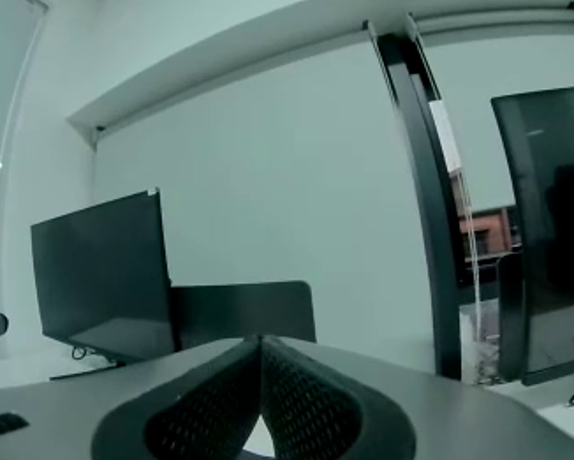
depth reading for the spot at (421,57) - 70 cm
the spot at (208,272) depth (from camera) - 81 cm
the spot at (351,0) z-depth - 62 cm
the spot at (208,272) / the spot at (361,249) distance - 47 cm
